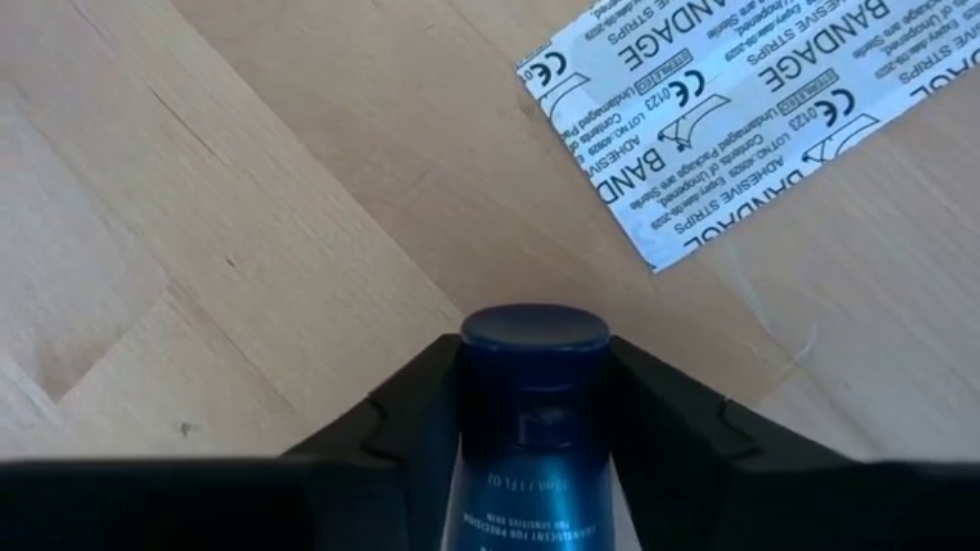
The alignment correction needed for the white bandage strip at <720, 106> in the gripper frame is 3.9 cm to the right and 5.2 cm up.
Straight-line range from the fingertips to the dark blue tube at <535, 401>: 2.2 cm.
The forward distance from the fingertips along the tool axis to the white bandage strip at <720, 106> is 1.5 cm.
